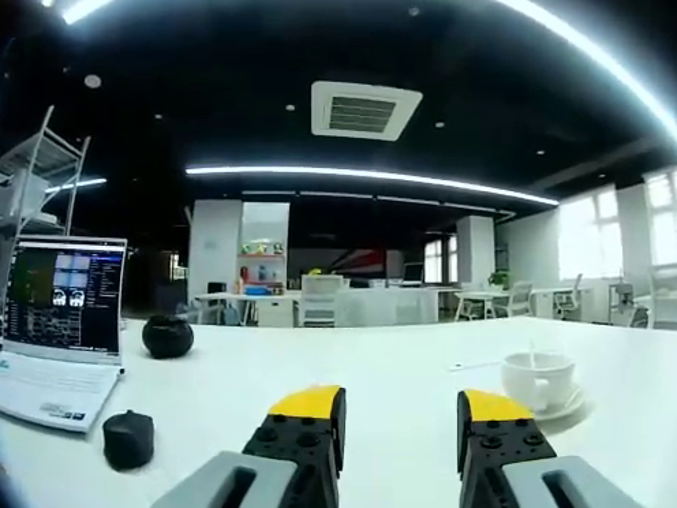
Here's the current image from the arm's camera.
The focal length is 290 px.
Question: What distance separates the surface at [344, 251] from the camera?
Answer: 543 centimeters

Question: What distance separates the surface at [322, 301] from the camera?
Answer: 308 centimeters

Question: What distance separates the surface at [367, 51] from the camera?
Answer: 182 centimeters

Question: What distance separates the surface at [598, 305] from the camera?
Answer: 341 centimeters

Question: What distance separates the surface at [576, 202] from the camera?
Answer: 405 centimeters

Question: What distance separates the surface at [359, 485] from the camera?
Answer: 19 centimeters

